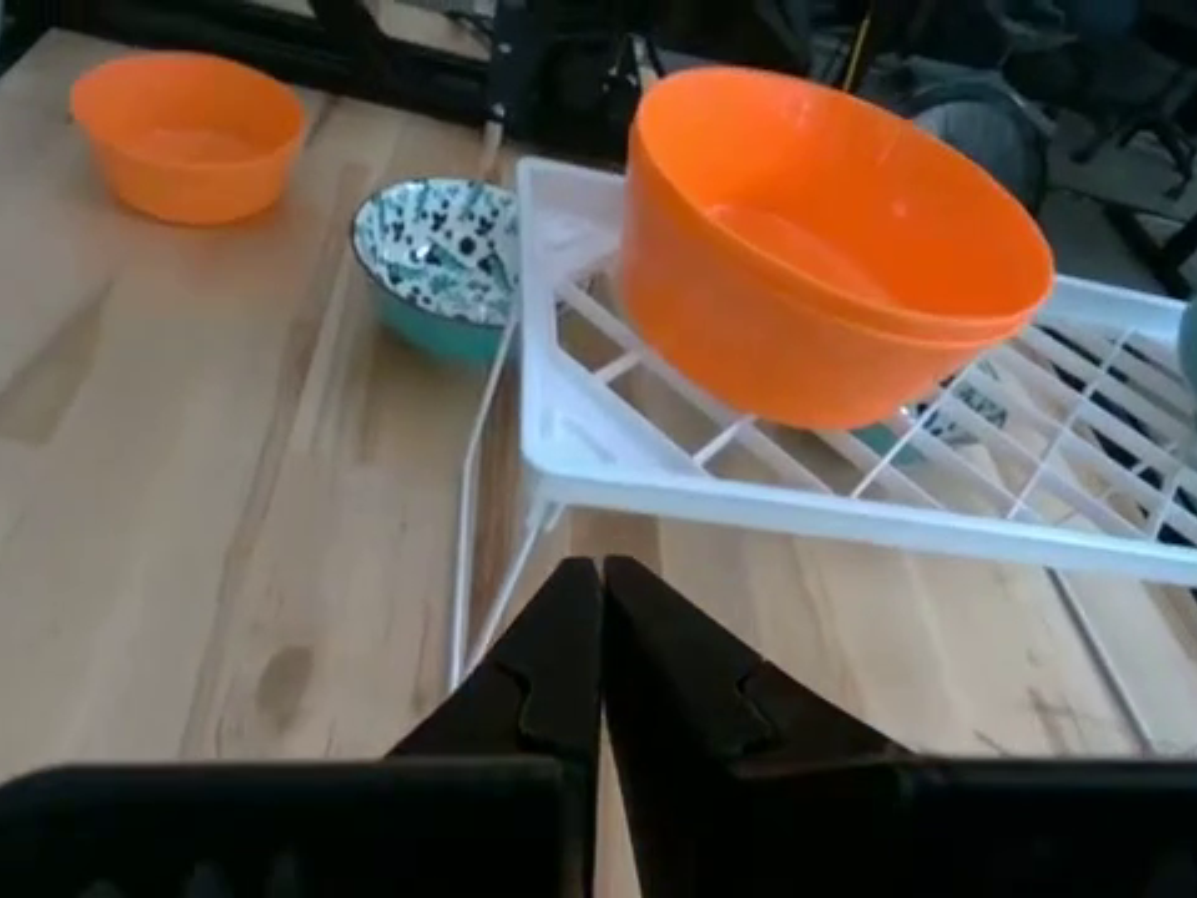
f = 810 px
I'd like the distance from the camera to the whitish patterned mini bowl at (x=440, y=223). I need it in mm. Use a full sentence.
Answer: The whitish patterned mini bowl at (x=440, y=223) appears at a camera distance of 445mm.
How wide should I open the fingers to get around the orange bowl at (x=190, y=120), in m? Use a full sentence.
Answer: To fit around the orange bowl at (x=190, y=120), the fingers should spread 0.110m.
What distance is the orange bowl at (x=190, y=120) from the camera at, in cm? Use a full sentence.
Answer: Looking through the camera, the orange bowl at (x=190, y=120) is about 49.4cm away.
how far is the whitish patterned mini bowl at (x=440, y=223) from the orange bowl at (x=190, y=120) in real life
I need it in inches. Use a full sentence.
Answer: As the crow flies, the orange bowl at (x=190, y=120) to the whitish patterned mini bowl at (x=440, y=223) is 7.2in.
